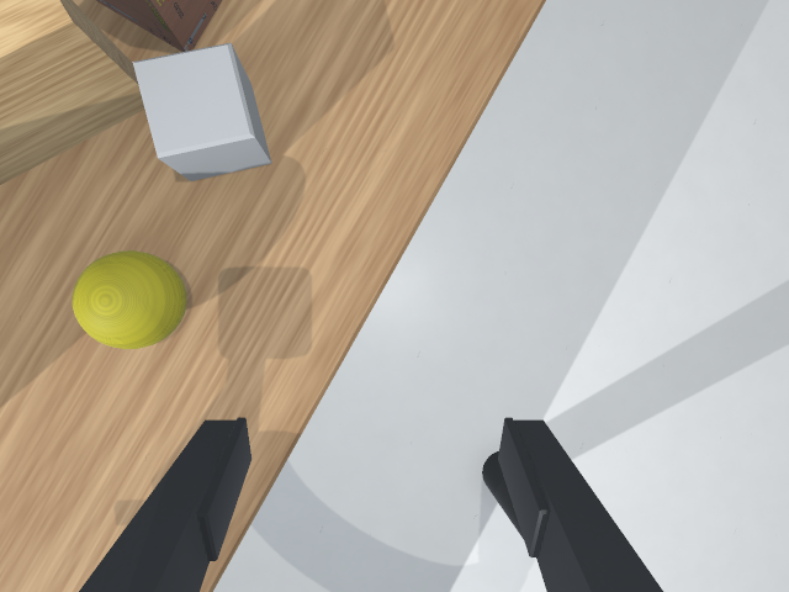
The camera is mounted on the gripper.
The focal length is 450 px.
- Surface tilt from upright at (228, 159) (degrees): 0 deg
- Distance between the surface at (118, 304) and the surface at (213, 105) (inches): 3.2 in
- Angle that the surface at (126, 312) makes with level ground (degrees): 23 deg
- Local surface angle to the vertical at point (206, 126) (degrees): 90 deg
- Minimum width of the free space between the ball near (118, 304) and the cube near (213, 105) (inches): 1.4 in
